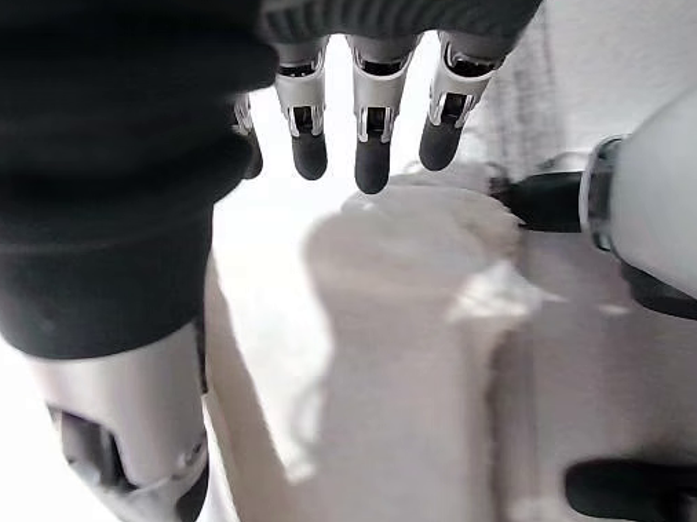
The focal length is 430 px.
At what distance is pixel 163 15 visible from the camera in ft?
0.170

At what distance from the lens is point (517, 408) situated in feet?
1.961

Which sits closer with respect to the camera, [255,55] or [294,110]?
[255,55]

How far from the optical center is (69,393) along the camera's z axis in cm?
6.5

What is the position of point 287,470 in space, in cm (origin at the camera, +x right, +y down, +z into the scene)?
(-5.2, 17.6, 35.4)

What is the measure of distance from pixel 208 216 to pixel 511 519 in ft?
2.218

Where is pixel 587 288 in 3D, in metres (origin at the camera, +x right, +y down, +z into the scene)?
(0.318, 0.038, 0.611)

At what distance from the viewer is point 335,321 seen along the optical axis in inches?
14.30

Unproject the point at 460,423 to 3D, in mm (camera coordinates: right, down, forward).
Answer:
(108, 158, 423)

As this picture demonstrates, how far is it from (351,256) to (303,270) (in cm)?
4.2

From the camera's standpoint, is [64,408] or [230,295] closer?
[64,408]

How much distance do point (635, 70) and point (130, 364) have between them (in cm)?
69.3

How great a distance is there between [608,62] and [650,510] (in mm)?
541

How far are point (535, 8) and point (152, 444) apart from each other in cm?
11.4

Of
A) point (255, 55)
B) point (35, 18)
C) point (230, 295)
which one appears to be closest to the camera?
point (35, 18)

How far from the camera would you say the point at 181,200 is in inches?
2.38

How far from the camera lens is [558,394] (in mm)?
600

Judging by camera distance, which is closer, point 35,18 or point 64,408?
point 35,18

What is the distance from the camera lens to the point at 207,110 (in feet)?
0.200

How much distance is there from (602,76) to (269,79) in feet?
2.095

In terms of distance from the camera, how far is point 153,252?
6.1 cm

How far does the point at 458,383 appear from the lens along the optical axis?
0.421 meters

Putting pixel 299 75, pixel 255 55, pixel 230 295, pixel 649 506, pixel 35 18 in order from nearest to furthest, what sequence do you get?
pixel 35 18, pixel 255 55, pixel 299 75, pixel 230 295, pixel 649 506
